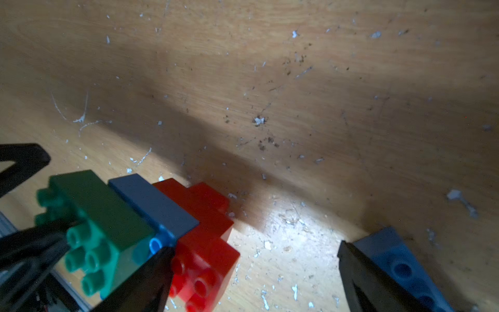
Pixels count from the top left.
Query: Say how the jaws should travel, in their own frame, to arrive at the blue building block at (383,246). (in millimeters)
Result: right 71, up 5 and forward 2
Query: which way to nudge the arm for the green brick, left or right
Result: left
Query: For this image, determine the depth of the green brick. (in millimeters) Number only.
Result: 79
